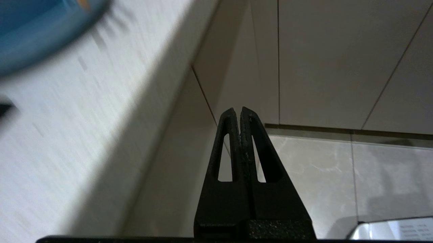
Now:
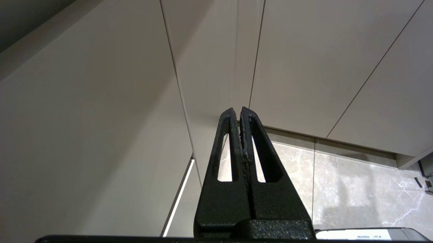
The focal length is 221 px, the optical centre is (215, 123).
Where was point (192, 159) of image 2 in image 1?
hidden
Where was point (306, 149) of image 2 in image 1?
[342, 142]
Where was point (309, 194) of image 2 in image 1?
[351, 186]
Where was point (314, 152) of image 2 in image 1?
[351, 143]
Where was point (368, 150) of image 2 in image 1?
[410, 135]
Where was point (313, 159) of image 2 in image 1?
[351, 151]
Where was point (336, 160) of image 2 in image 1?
[376, 149]
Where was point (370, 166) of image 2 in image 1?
[415, 151]
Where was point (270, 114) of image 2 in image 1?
[299, 113]
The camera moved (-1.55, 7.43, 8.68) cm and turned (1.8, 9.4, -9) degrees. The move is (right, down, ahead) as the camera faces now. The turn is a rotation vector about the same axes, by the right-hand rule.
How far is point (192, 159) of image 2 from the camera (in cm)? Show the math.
Same point in image 1: hidden, so can't triangulate
Estimated depth ≈ 47.5 cm
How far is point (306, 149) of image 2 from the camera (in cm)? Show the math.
Same point in image 1: (342, 142)
Lens distortion: small
Corrected for the turn = (342, 142) rotated by (-1.8, -9.4, 9) degrees = (294, 163)
Disparity in y = 163 − 149 = 14 px
Pixels from centre = 163 − 123 = 40 px
Depth = (focal length × move down − pixels from centre × move ahead) / disparity = (221 × 7.43 − 40 × 8.68) / 14 = (1642.03 − 347.2) / 14 = 1294.83 / 14 = 92.5 cm
